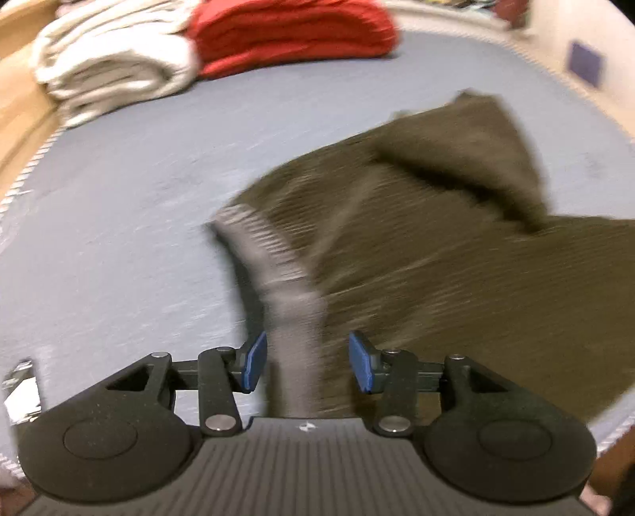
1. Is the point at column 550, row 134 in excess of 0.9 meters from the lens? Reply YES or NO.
NO
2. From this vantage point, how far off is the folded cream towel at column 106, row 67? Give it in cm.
~57 centimeters
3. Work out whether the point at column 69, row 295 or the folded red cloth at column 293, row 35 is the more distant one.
the folded red cloth at column 293, row 35
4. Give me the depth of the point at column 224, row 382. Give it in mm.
~80 millimeters
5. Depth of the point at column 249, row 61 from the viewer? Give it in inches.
~27 inches
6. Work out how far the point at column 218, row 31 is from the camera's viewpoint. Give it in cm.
~58 centimeters
